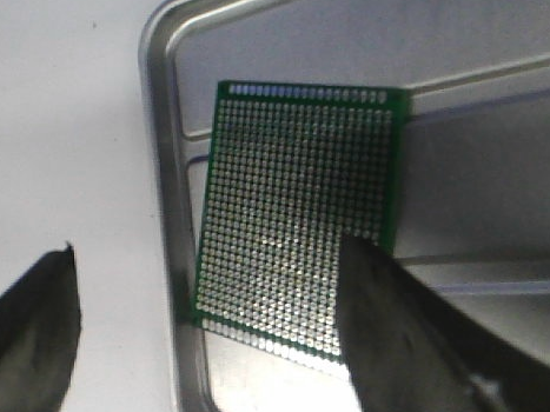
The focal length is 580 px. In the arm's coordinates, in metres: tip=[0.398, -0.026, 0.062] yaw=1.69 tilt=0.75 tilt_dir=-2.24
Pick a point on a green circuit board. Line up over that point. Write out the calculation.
Green circuit board: pixel (302, 174)
Where the gripper would land: (320, 265)
Error right in the image ≈ -0.003 m
Error up in the image ≈ 0.026 m
Image right, in the arm's axes = (cos(yaw), sin(yaw)) = (cos(1.69), sin(1.69)) = (-0.119, 0.993)
Image up, in the arm's axes = (-sin(yaw), cos(yaw)) = (-0.993, -0.119)
Move = error right × image right + error up × image up = -0.003 × (-0.119, 0.993) + 0.026 × (-0.993, -0.119) = (-0.025, -0.006) m
New position = tip + move = (0.398, -0.026) + (-0.025, -0.006) = (0.373, -0.032) m
Length of the move = √((-0.025)² + (-0.006)²) = 0.026 m
Lined up to begin with (within 0.02 m)? 0.026 ≥ 0.02, so no
